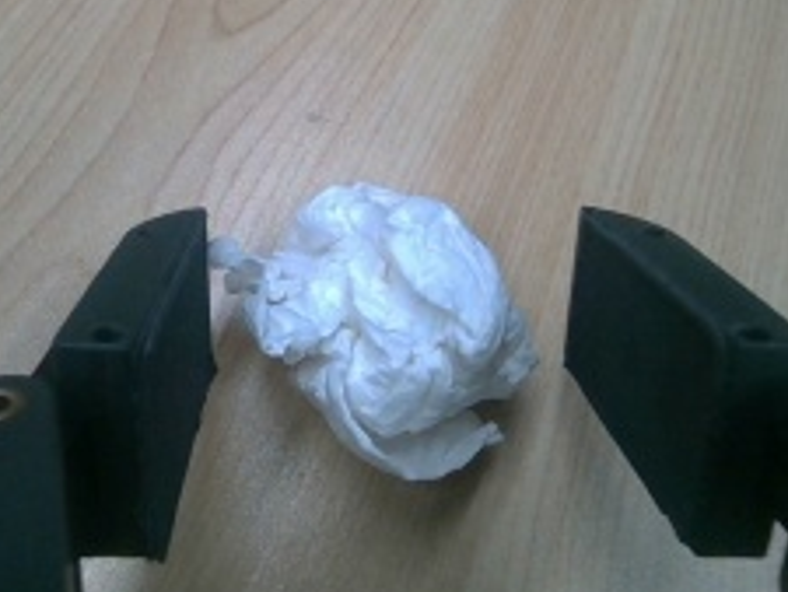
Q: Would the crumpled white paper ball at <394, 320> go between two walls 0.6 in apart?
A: nope
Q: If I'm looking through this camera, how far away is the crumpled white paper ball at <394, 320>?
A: Roughly 0.093 m.
